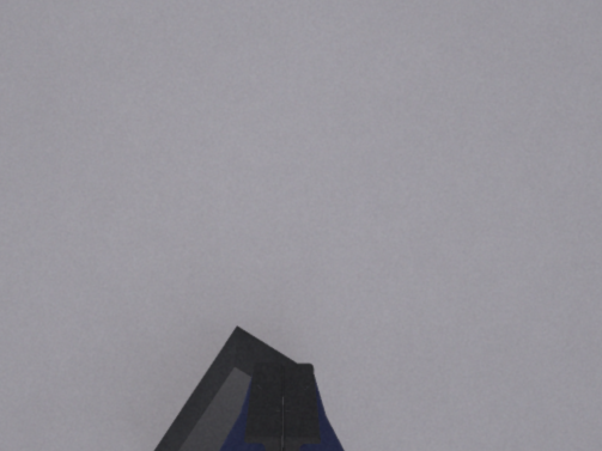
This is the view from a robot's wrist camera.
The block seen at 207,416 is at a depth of 20.3 cm.
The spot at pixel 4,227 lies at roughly 23.3 cm from the camera.
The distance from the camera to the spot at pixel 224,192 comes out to 23.7 cm.
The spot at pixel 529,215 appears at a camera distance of 24.7 cm.
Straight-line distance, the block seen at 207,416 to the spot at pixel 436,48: 14.5 cm.
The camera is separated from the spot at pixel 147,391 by 24.5 cm.
